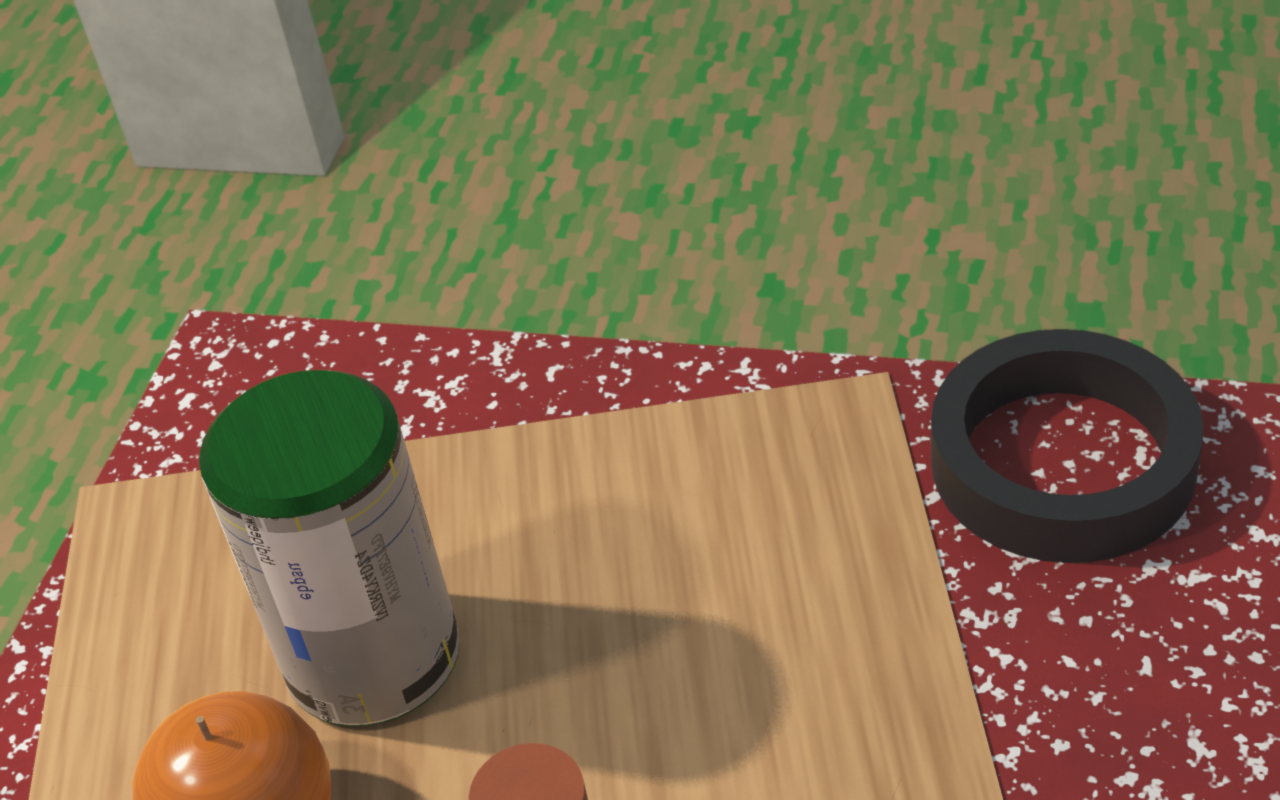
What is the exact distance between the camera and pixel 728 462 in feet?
2.456

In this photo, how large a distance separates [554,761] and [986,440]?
0.311 meters

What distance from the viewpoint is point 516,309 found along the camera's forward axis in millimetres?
2212

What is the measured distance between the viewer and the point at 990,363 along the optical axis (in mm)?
740

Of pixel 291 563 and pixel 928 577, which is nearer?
pixel 291 563

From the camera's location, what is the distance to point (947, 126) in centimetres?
236.7

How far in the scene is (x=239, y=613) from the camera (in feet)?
2.365

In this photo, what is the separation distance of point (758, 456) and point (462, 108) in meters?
1.827

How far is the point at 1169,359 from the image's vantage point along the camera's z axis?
2039 mm

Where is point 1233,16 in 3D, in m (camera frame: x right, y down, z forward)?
(0.778, -0.503, 2.464)

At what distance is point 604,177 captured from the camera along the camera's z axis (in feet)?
7.774

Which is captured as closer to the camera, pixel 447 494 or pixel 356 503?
pixel 356 503

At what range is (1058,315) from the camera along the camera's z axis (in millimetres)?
2106

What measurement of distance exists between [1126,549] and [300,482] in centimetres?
30.5

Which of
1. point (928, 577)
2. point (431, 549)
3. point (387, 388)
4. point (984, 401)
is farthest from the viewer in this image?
point (387, 388)

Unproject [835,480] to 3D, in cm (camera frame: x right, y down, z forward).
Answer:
(7.6, 3.2, 73.6)

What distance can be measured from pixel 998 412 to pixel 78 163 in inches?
78.74

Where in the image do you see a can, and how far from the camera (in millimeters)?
[333,544], 604 millimeters
